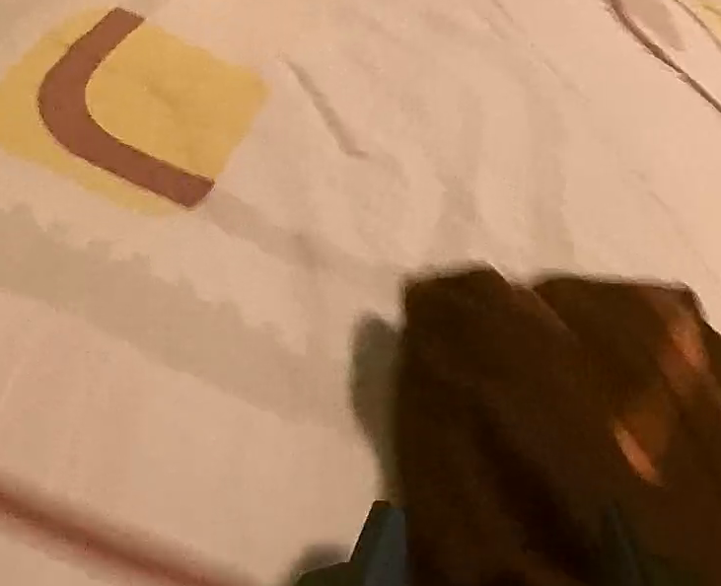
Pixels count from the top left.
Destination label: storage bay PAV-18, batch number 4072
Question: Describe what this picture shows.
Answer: A dark brown object is in front of a pale, patterned fabric with a yellow patch and a curved brown band, and the tips of what look like gripper fingers show at the bottom edge.

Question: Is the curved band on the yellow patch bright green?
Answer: No, the curved band on the yellow patch is brown.

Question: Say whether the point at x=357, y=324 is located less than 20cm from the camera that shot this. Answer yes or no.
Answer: Yes.

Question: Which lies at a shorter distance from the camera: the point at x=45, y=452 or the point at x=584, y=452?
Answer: The point at x=45, y=452.

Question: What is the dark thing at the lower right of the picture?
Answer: A dark brown item, possibly folded cloth

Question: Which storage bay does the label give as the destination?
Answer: The label gives storage bay PAV-18.

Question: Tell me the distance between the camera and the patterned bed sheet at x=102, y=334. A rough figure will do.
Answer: Approximately 13cm.

